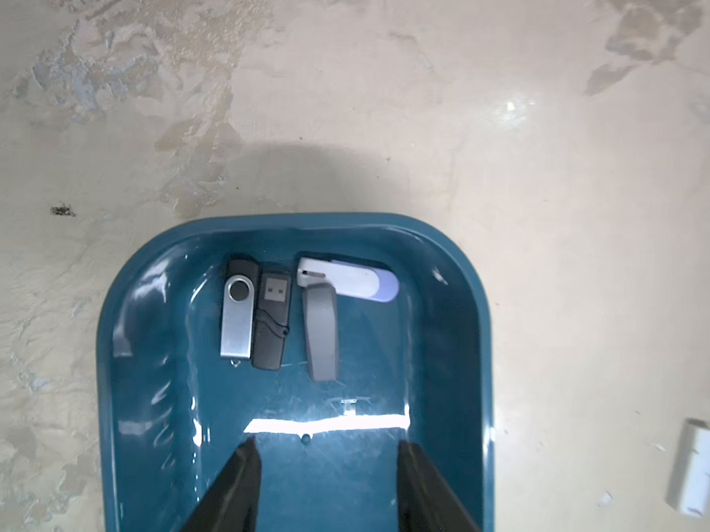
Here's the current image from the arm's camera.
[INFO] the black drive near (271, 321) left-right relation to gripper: Left.
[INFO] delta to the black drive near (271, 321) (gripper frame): 36 mm to the left, 23 mm down and 97 mm forward.
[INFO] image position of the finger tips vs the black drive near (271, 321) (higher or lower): Lower.
